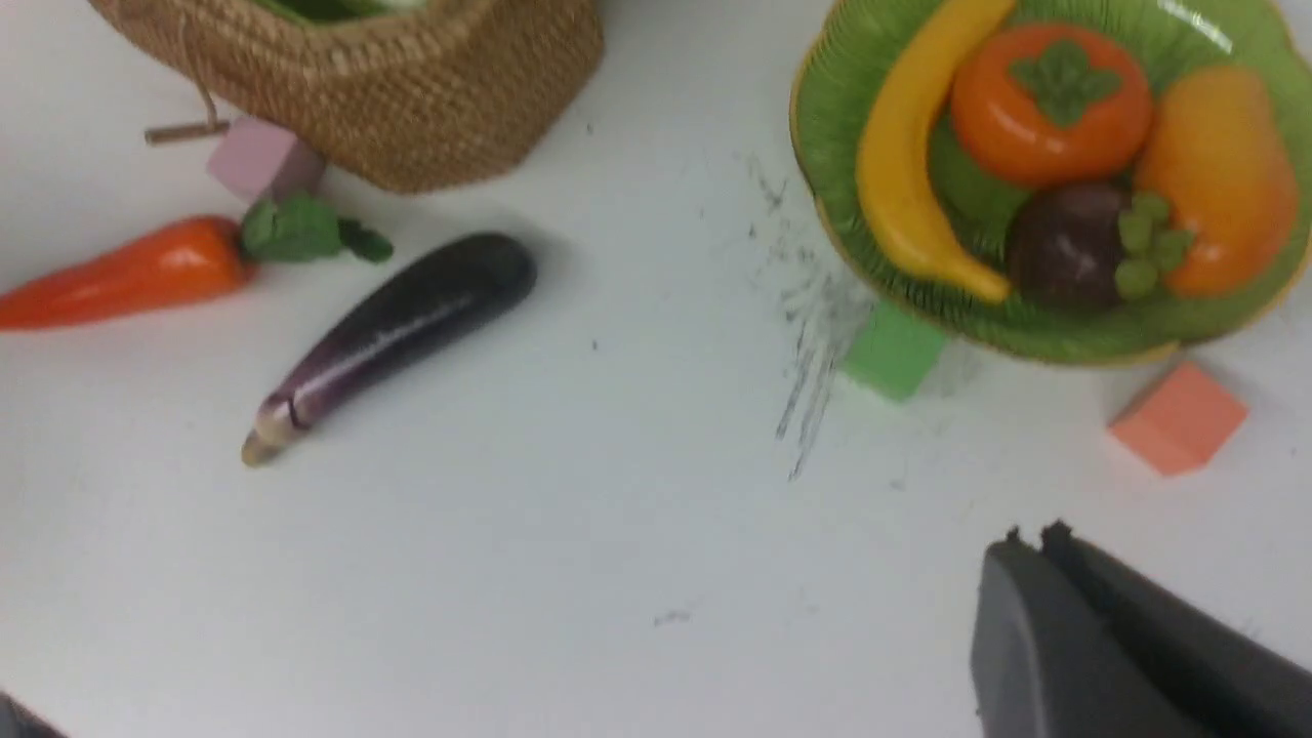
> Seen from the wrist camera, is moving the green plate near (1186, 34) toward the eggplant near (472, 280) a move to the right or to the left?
Left
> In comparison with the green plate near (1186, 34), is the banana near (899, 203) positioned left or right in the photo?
Left
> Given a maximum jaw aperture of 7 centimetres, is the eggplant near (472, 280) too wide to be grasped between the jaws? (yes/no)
No
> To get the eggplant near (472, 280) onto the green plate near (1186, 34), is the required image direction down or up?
Up
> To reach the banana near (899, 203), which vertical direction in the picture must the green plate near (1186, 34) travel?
Down
